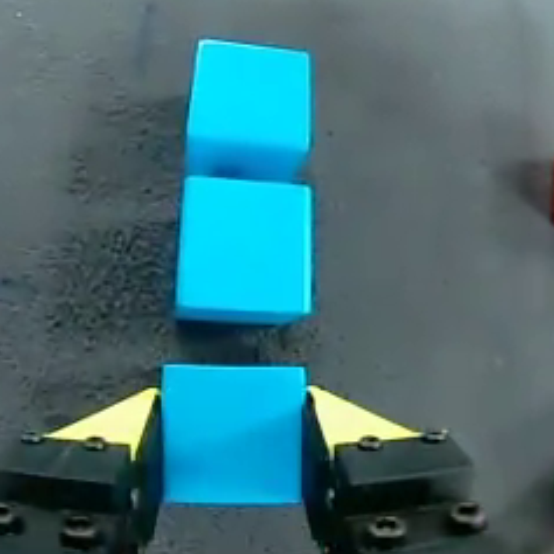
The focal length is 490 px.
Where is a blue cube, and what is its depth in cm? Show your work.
Position in the image: (251, 92)
Edge pixels: (191, 106), (310, 117)
Size in pixels = sqrt((310 - 191)^2 + (117 - 106)^2) = 120 px
Actual size ≈ 3.0 cm
Depth = focal length * actual size / size in pixels = 490 * 3.0 / 120 = 12.2 cm
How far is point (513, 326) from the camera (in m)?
0.141
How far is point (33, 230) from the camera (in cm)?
13.5
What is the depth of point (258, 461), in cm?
9.2
